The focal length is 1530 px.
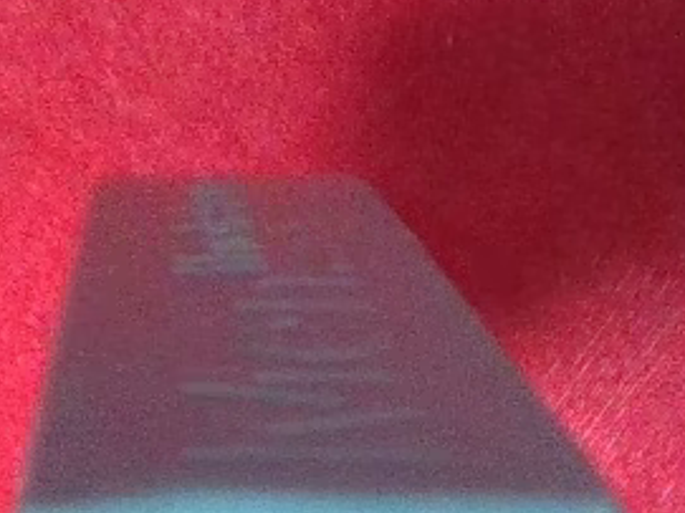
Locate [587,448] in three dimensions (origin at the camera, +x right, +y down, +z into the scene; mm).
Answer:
(44, 35, 280)

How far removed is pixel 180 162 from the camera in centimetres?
26.7

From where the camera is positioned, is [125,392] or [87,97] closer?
[125,392]

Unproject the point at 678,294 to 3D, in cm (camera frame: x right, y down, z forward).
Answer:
(5.9, 0.7, 27.9)

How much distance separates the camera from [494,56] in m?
0.271

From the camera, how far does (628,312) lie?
27.8 centimetres

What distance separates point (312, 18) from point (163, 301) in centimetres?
15.0

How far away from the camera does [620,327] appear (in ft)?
0.914

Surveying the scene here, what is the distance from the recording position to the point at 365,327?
0.388ft

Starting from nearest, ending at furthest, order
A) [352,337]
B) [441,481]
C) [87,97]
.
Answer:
[441,481] → [352,337] → [87,97]

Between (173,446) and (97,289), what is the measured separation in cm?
3.7

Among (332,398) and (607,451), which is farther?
(607,451)

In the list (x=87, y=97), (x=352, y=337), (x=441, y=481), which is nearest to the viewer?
(x=441, y=481)

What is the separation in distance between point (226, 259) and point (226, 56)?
13.2 centimetres

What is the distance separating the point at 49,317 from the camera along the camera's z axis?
26.7 cm

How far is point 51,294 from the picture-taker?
0.266 m

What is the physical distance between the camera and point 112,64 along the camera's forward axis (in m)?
0.263

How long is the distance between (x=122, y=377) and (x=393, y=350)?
2.1cm

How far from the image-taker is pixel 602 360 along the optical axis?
0.279 metres

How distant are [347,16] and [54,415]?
0.588 feet

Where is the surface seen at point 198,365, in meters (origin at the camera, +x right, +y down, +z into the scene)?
(-0.010, 0.008, 0.107)

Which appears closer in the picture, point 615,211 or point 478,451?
point 478,451

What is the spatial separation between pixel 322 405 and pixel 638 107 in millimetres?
186
